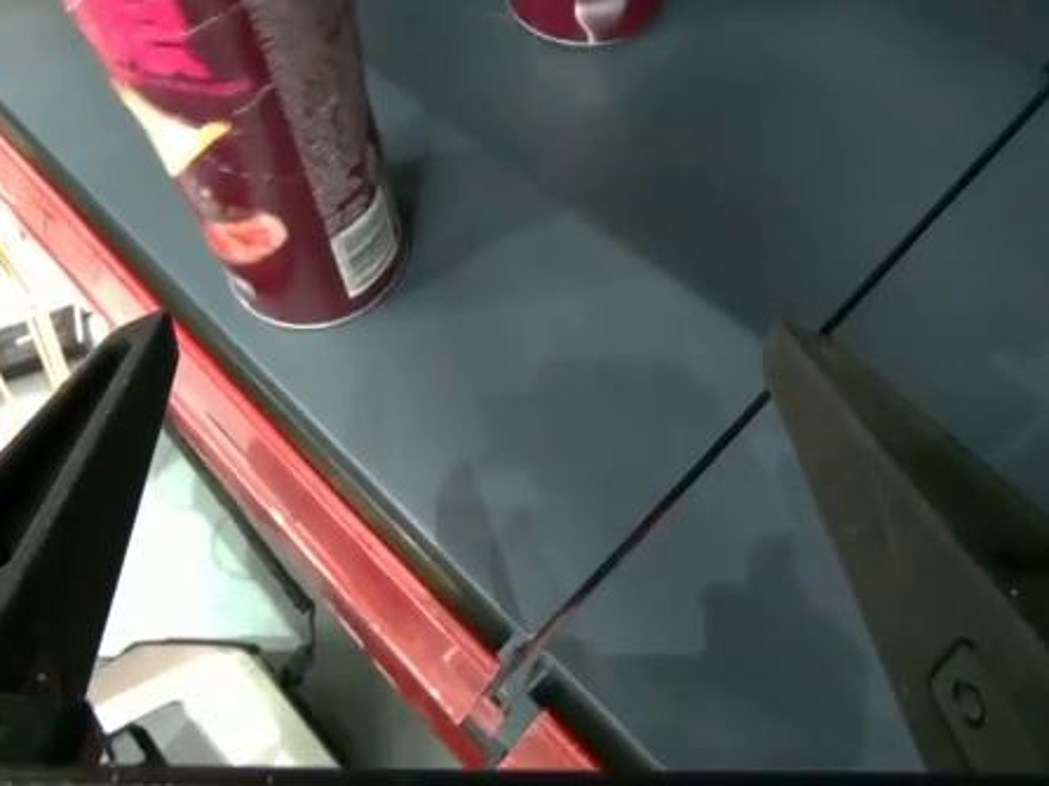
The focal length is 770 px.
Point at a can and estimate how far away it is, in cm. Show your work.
Location: (271, 132)
Endpoints: (155, 150), (358, 28)
Size in the image = √((358 - 155)² + (150 - 28)²) = 237 px
Actual size ≈ 6.1 cm
Depth = focal length × actual size / size in the image = 770 × 6.1 / 237 = 19.8 cm
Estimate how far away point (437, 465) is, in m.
0.25
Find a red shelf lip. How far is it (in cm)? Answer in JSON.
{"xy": [296, 515], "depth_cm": 27.5}
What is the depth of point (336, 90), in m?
0.19
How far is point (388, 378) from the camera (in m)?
0.27
